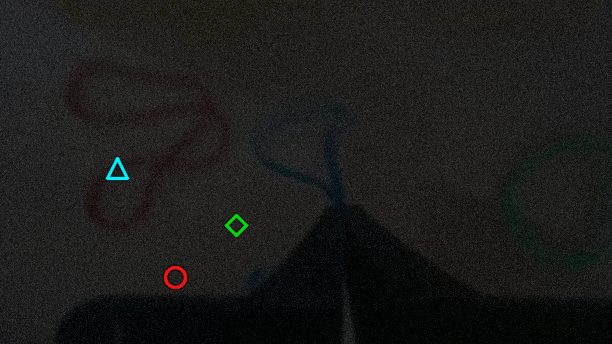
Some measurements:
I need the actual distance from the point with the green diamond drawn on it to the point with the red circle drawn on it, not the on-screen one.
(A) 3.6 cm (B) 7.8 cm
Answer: A
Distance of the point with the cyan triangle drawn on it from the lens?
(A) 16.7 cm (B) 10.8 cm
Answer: A
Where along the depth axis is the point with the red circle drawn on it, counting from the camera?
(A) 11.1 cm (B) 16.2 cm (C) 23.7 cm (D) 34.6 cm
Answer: B
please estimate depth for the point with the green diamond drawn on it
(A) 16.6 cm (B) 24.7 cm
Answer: A
